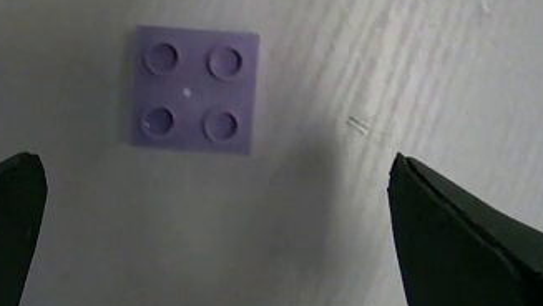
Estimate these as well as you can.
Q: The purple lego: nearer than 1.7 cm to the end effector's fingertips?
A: no
